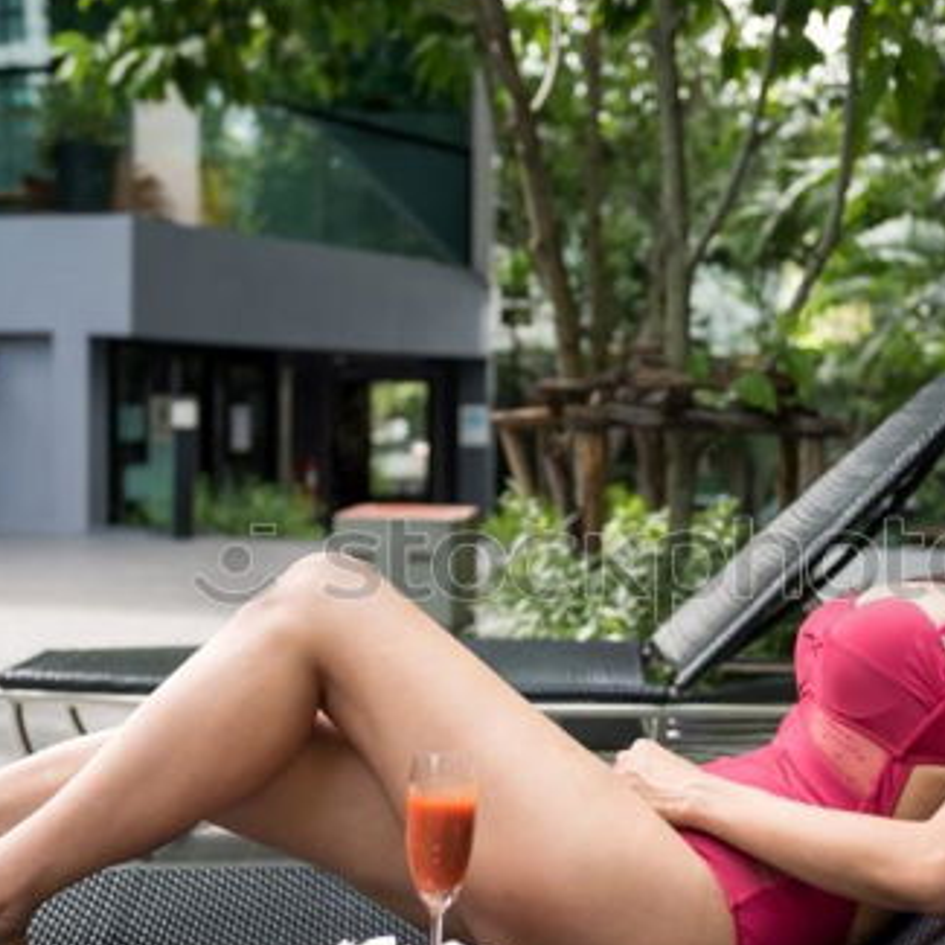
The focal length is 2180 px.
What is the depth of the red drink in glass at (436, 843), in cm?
221.5
